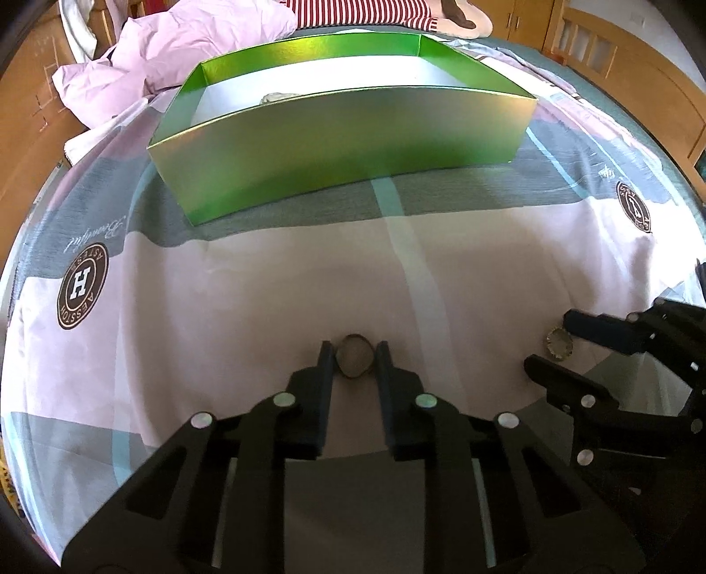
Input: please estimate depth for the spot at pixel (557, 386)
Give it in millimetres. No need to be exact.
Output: 96 mm
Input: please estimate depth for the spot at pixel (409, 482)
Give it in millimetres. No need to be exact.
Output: 97 mm
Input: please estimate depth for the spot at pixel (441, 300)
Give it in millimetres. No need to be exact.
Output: 142 mm
